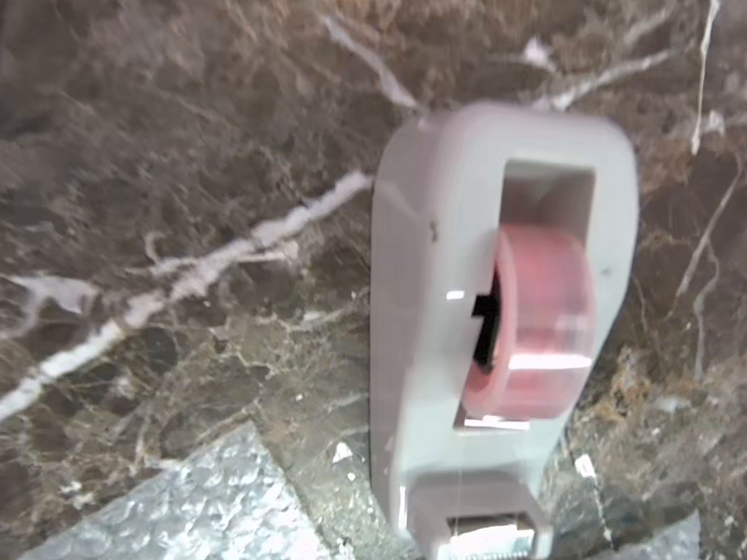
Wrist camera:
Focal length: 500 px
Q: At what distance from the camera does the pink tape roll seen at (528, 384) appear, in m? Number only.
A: 0.116
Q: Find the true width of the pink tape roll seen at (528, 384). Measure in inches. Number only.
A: 0.9
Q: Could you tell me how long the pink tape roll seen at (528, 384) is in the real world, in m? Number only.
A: 0.043
